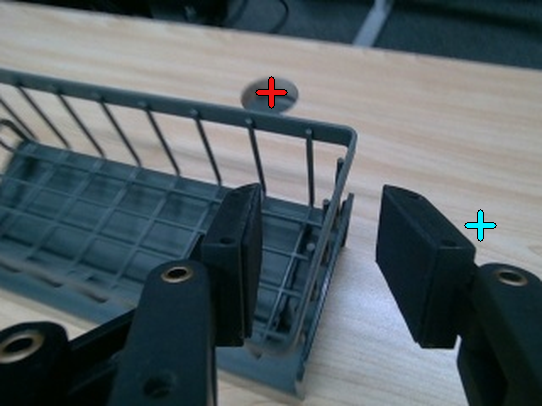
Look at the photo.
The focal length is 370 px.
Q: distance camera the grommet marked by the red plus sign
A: 330 mm.
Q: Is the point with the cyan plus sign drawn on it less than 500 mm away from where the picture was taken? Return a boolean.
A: True
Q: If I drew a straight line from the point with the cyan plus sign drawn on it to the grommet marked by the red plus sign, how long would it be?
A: Estimated: 202 mm.
